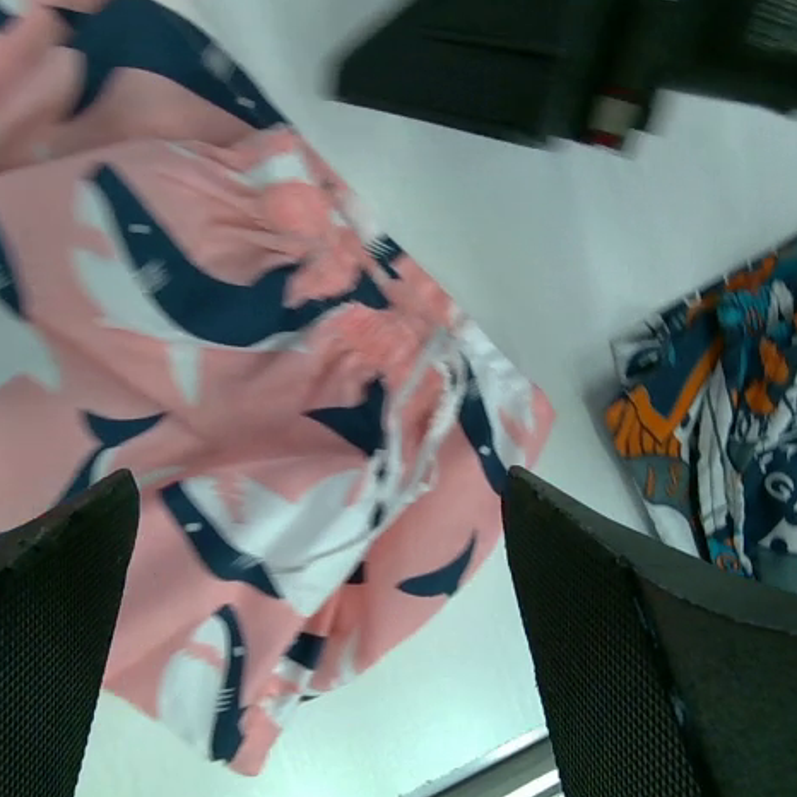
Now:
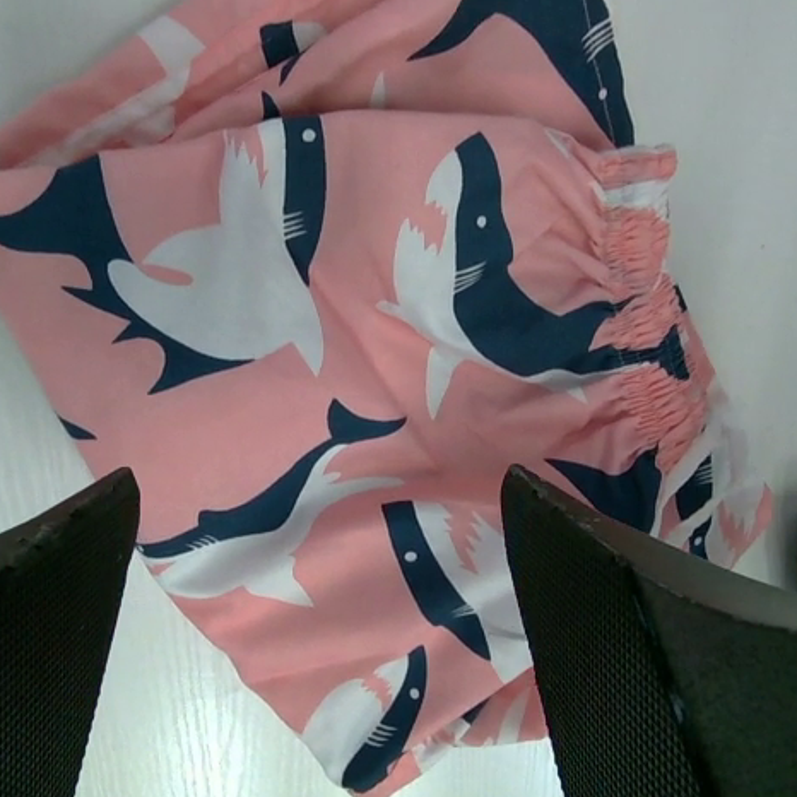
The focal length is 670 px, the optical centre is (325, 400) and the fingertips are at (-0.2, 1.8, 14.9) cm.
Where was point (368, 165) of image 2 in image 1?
[29, 212]
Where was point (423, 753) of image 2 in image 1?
[273, 707]
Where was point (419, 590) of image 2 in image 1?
[207, 554]
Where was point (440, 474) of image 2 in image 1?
[215, 451]
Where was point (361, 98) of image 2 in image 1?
[24, 161]
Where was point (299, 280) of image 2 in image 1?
[18, 319]
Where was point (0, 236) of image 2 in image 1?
out of view
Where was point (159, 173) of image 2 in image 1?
out of view
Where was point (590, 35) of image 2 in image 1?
[204, 59]
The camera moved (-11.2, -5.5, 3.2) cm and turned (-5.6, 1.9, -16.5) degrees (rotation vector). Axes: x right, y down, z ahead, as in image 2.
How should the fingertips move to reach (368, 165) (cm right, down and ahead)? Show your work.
In image 1: (29, 212)
Lens distortion: small
With the camera's turn undone = (29, 212) rotated by (5.6, -1.9, 16.5) degrees = (69, 52)
Disparity in x = 69 - 368 = -299 px
Pixels from centre = 69 - 325 = -256 px
Depth = (focal length * move right - pixels from centre * move ahead) / disparity = (670 * (-11.2) - (-256) * 3.2) / (-299) = (-7504 - (-819.2)) / (-299) = -6684.8 / (-299) = 22.4 cm
Right of the camera = (x - centre x) * depth / focal length = (368 - 325) * 22.4 / 670 = 1.4 cm
Down from the camera = (y - centre y) * depth / focal length = (165 - 400) * 22.4 / 670 = -7.9 cm
From the fingertips = (right, down, depth) - fingertips = (1.4, -7.9, 22.4) - (-0.2, 1.8, 14.9) = (1.6, -9.7, 7.5) cm
Would closing now pinch that exact spot? no
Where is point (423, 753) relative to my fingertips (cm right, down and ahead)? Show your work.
In image 1: (273, 707)
Lens distortion: small
With the camera's turn undone = (273, 707) rotated by (5.6, -1.9, 16.5) degrees = (180, 604)
Disparity in x = 180 - 423 = -243 px
Pixels from centre = 180 - 325 = -145 px
Depth = (focal length * move right - pixels from centre * move ahead) / disparity = (670 * (-11.2) - (-145) * 3.2) / (-243) = (-7504 - (-464)) / (-243) = -7040 / (-243) = 29.0 cm
Right of the camera = (x - centre x) * depth / focal length = (423 - 325) * 29.0 / 670 = 4.2 cm
Down from the camera = (y - centre y) * depth / focal length = (753 - 400) * 29.0 / 670 = 15.3 cm
From the fingertips = (right, down, depth) - fingertips = (4.2, 15.3, 29.0) - (-0.2, 1.8, 14.9) = (4.4, 13.5, 14.1) cm
Would closing now pinch that exact spot? no
